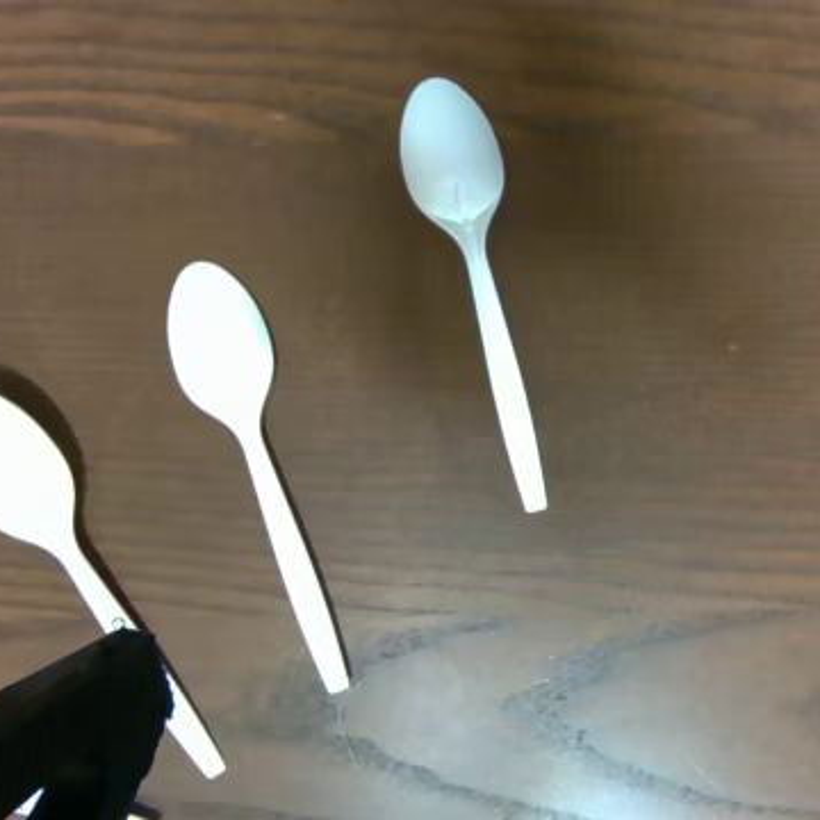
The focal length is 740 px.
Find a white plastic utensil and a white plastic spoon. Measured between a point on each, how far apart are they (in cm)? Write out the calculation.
White plastic utensil: pixel (452, 158), depth: about 27.8 cm
White plastic spoon: pixel (5, 458), depth: about 26.9 cm
Difference in the image plane: about 19.8 cm
Depth difference = 27.8 - 26.9 = 0.9 cm
Distance = sqrt(difference in the image plane^2 + depth difference^2) = sqrt(19.8^2 + 0.9^2) = 19.8 cm
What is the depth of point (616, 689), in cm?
27.2
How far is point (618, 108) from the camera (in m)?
0.28
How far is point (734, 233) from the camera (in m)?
0.28
